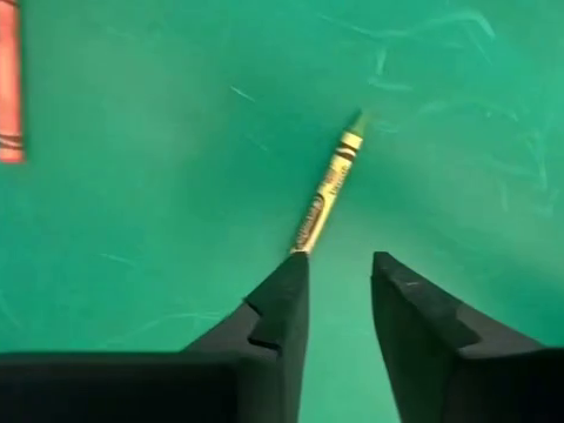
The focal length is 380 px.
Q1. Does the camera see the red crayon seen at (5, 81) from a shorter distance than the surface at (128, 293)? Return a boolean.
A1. true

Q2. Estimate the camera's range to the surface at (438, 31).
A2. roughly 16.7cm

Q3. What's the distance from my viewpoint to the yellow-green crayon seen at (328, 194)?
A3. roughly 18.1cm

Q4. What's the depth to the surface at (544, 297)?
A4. roughly 19.0cm

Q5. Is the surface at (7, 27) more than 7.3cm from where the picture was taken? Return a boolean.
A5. true

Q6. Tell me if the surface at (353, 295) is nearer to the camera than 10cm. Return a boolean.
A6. false

